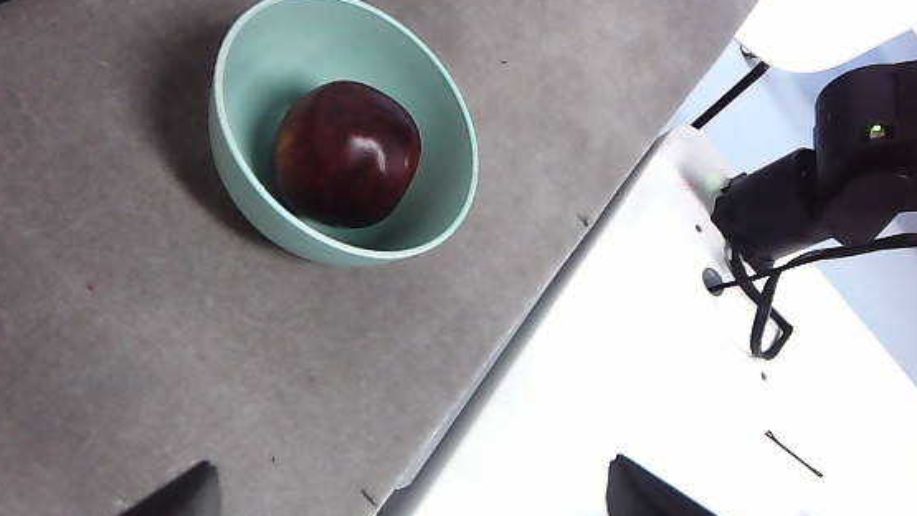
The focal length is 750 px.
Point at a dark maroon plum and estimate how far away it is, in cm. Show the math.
Position in the image: (349, 141)
Endpoints: (279, 130), (412, 178)
Size in the image = sqrt((412 - 279)^2 + (178 - 130)^2) = 141 px
Actual size ≈ 5.9 cm
Distance = focal length * actual size / size in the image = 750 * 5.9 / 141 = 31.4 cm
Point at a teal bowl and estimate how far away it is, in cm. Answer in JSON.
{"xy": [294, 42], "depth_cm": 33.0}
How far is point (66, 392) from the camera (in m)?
0.271
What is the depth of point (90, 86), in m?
0.310
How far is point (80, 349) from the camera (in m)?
0.278
